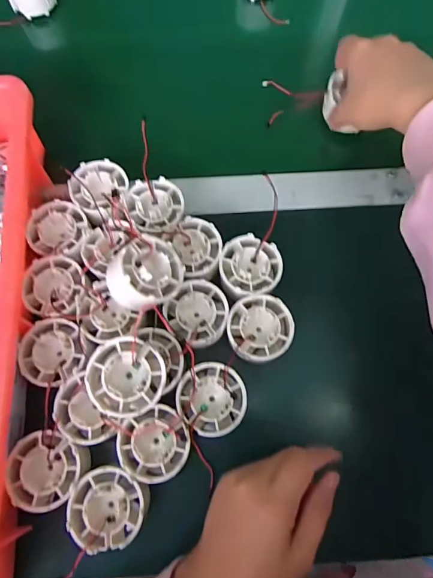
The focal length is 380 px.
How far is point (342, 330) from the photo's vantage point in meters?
0.418

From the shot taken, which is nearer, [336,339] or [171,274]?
[171,274]

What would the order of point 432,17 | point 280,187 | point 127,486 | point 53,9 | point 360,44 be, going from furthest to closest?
1. point 432,17
2. point 53,9
3. point 280,187
4. point 360,44
5. point 127,486

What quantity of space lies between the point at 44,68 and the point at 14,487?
1.637 ft

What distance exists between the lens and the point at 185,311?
0.316 m

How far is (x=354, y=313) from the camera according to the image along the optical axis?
0.413 meters

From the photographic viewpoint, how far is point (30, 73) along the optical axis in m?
0.513

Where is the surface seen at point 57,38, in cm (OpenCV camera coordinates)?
(-20.2, -31.8, 48.8)

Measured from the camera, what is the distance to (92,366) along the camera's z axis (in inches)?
10.14

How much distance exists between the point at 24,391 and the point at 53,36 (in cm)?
44.0

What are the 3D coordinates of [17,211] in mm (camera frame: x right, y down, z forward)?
(-156, -60, 300)

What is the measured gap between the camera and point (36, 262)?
0.317m

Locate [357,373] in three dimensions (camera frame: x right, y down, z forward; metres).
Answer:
(0.149, 0.089, 0.407)

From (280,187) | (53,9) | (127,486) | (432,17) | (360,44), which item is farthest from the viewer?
(432,17)

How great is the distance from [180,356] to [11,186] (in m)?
0.185

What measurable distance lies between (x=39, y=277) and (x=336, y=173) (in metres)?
0.308

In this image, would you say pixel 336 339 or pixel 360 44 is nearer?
pixel 360 44

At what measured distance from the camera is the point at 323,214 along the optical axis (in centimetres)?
40.3

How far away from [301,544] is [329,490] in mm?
37

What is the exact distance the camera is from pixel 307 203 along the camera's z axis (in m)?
0.389

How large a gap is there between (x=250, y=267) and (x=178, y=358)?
3.95 inches

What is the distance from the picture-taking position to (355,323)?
1.355 feet
